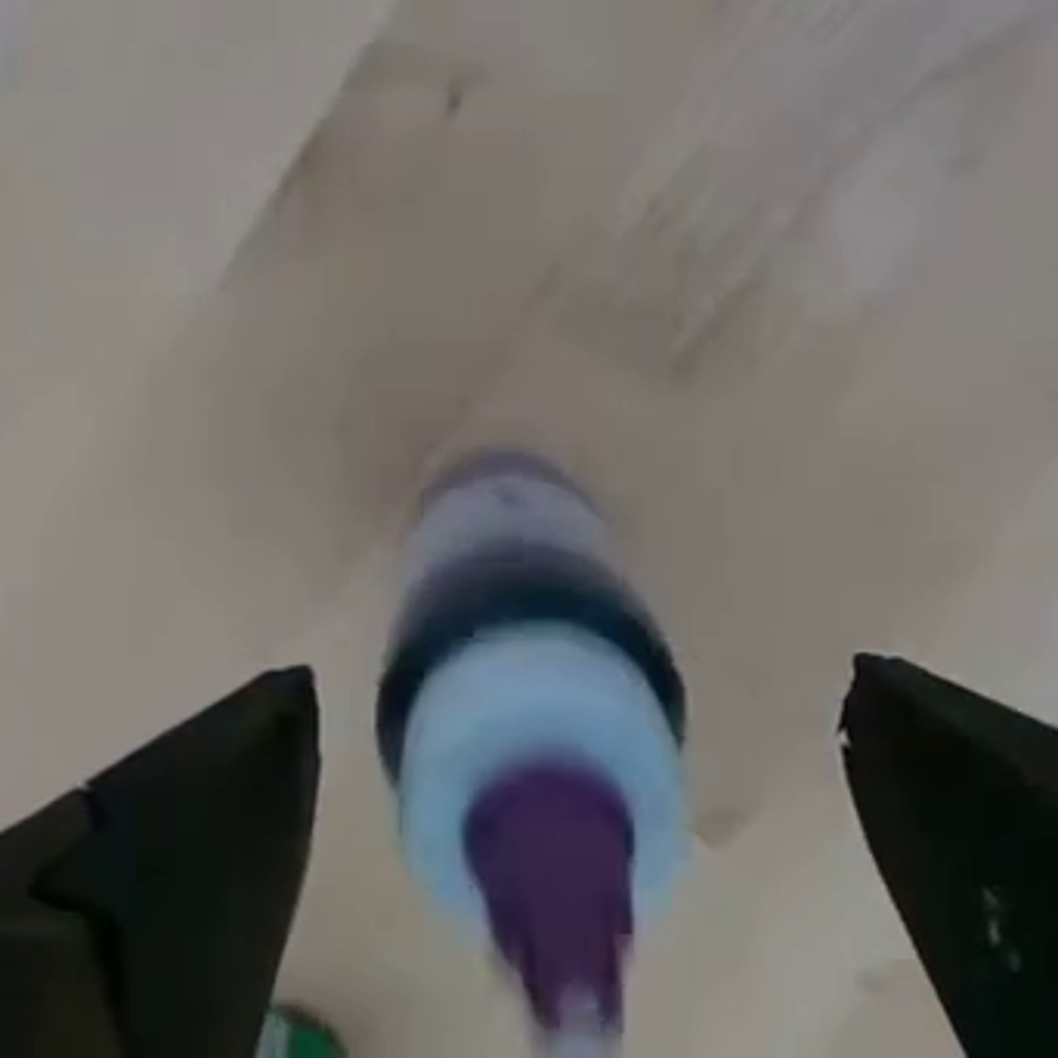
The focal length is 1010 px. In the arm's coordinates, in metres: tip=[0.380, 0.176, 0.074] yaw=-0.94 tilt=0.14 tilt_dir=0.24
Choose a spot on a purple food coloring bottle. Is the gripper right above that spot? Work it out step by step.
Purple food coloring bottle: at (530, 716)
Going straight down, the gripper lands at: (574, 687)
Error right in the picture ≈ -0.007 m
Error up in the picture ≈ 0.008 m (measured in the arm's xy plane; from this camera angle, the point appears below the landing spot)
Picture right, in the arm's axes = (cos(yaw), sin(yaw)) = (cos(-0.94), sin(-0.94)) = (0.590, -0.808)
Picture up, in the arm's axes = (-sin(yaw), cos(yaw)) = (0.808, 0.590)
Move = error right · picture right + error up · picture up = -0.007 · (0.590, -0.808) + 0.008 · (0.808, 0.590) = (0.002, 0.010) m
Target = tip + move = (0.380, 0.176) + (0.002, 0.010) = (0.382, 0.186) m
Distance to move = √(0.002² + 0.010²) = 0.010 m
Lined up (within 0.02 m)? 0.010 < 0.02, so yes
